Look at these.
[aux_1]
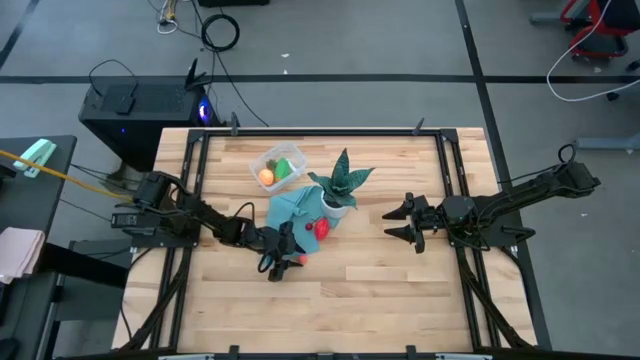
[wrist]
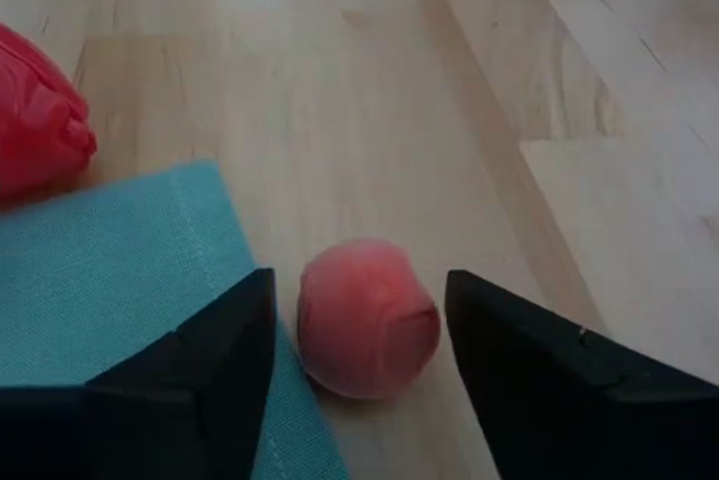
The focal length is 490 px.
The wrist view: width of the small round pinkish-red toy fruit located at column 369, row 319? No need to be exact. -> Approx. 3cm
